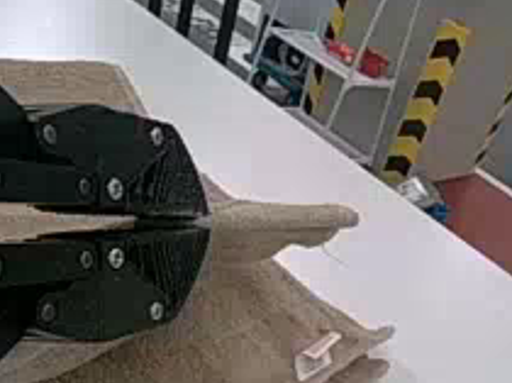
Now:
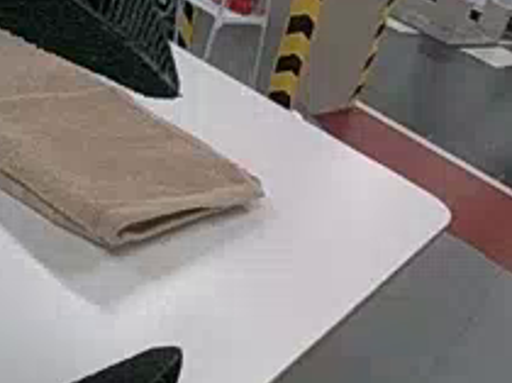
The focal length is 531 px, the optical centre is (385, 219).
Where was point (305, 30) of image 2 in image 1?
[433, 95]
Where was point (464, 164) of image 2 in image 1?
out of view
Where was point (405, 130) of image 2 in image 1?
out of view
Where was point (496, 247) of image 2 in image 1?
out of view
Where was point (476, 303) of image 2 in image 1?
out of view
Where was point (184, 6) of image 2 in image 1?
[314, 67]
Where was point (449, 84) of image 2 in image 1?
out of view
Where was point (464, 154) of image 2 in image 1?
out of view
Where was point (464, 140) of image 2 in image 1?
out of view
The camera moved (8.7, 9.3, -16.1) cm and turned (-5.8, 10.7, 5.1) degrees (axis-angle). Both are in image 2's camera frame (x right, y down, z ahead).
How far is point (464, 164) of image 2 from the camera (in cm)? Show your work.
Match in image 1: out of view, so can't triangulate
Depth by eye ~ 327.6 cm
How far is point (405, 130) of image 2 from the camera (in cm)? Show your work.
Match in image 1: out of view, so can't triangulate
Depth by eye ~ 339.8 cm
